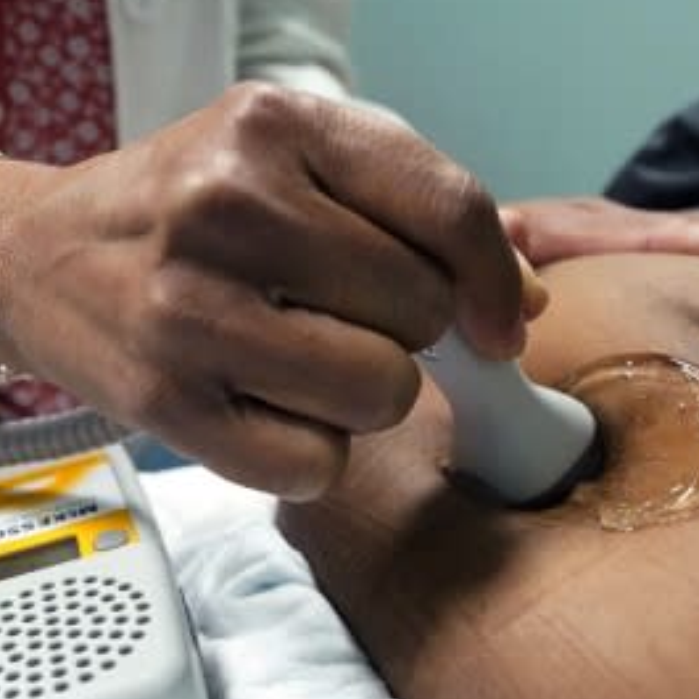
Operator: In the real world, how wide is the ultrasound probe? Reply in plain English.
Robot: The ultrasound probe: about 3.1 centimeters.
Operator: Need depth of the ultrasound probe from the camera. Reply in plain English.
Robot: It's 33.1 centimeters away.
Operator: Which has the larger distance to the camera, the yellow label on device at <32, 520> or the speaker grille on device at <54, 637>? Reply in plain English.
Robot: It would be the yellow label on device.
